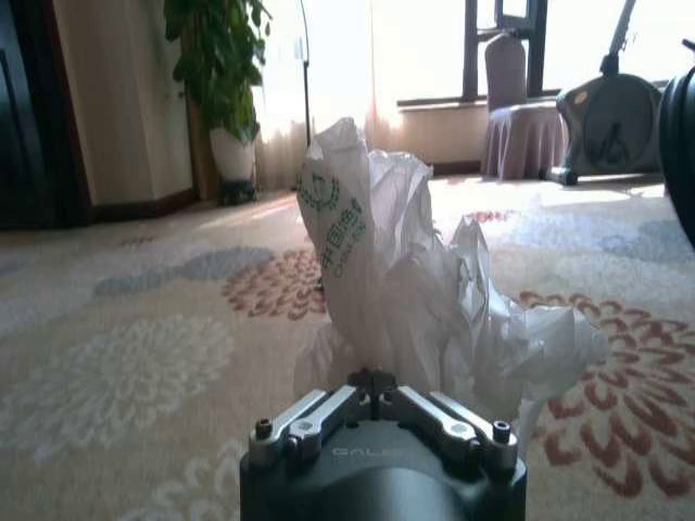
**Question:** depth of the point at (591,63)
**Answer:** 328.6 cm or so.

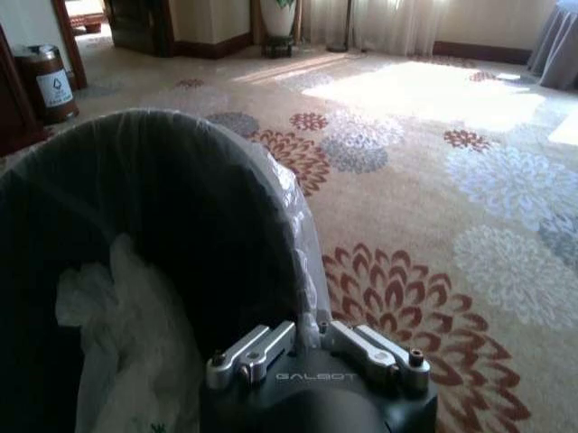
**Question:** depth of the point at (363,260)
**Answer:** 89.3 cm or so.

